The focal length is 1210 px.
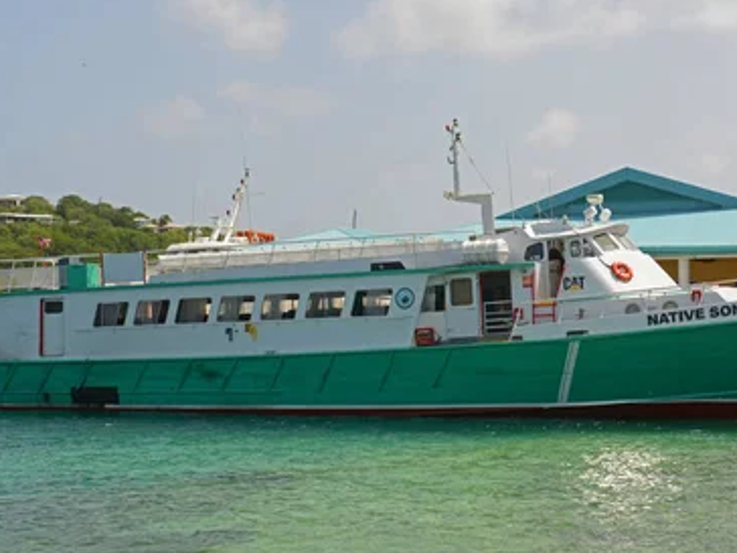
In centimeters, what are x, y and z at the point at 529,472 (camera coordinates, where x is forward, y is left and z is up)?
(1583, -211, -258)

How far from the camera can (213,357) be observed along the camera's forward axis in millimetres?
25016

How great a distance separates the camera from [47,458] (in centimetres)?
1967

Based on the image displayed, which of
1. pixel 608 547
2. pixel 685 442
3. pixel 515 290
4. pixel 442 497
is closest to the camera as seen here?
pixel 608 547

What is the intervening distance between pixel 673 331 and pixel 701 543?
371 inches

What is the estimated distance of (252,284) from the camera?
81.2 ft

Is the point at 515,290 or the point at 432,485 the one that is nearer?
the point at 432,485

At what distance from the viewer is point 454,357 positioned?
2220 cm

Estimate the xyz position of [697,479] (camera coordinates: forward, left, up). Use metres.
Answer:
(14.89, -4.10, -2.53)

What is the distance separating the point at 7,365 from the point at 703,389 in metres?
15.8

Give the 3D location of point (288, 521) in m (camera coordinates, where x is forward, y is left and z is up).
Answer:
(13.15, 0.85, -2.63)

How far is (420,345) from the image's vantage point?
22.8 metres

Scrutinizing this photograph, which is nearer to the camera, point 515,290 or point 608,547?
point 608,547

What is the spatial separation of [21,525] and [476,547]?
5.35 metres

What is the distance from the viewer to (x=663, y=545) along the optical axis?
36.6 ft

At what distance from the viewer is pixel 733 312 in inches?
779

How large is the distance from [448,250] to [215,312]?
534cm

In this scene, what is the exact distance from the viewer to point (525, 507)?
1334 centimetres

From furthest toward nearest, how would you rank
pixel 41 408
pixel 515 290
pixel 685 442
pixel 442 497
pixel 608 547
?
pixel 41 408
pixel 515 290
pixel 685 442
pixel 442 497
pixel 608 547

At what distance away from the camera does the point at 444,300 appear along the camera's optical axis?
2290cm

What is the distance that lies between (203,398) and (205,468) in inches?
303

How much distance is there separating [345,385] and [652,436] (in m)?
6.66

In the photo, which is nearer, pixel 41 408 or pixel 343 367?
pixel 343 367
